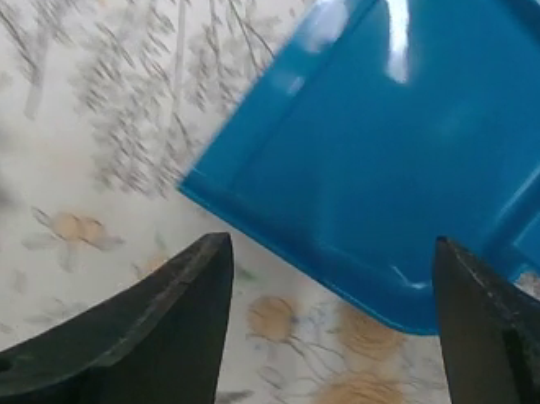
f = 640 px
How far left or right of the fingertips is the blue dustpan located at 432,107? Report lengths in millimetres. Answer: Right 35 millimetres
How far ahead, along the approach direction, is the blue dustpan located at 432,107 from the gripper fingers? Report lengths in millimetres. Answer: Around 83 millimetres
